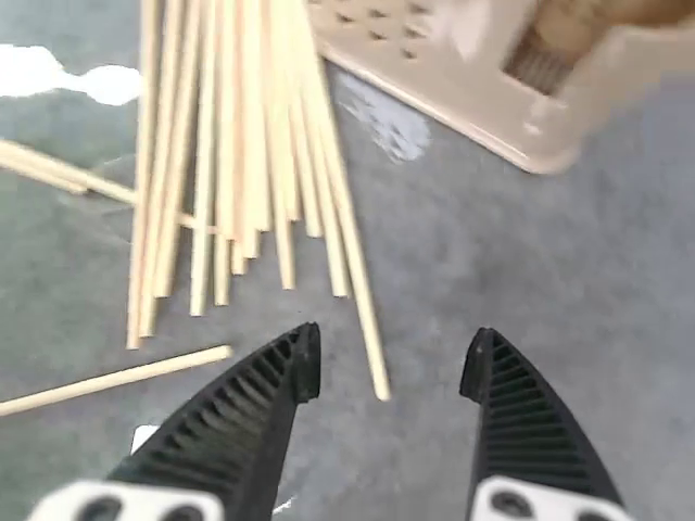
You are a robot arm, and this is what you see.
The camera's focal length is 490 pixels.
What's the range from the camera to the point at x=328, y=433 (cm)? Format: JSON
Answer:
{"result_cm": 22.5}
How far does the camera sit from the point at x=311, y=197 (cm)? Format: JSON
Answer:
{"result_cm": 23.3}
Find which of the point at x=202, y=433 and the point at x=19, y=166 lies farther from the camera. Format: JSON
Answer:
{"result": "point at x=19, y=166"}
Tell me how far into the scene the point at x=73, y=118 sits, measured from the camera. (Unit: cm) Format: JSON
Answer:
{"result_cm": 24.3}
What's the camera depth reading for the point at x=383, y=482 (cm)? Format: JSON
Answer:
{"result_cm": 22.2}
Compute the depth of the point at x=36, y=317 in camera coordinates. (Unit: cm) Format: JSON
Answer:
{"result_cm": 23.2}
need distance the point at x=328, y=433 to the point at x=19, y=166
(Unit: cm) Format: JSON
Answer:
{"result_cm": 19.5}
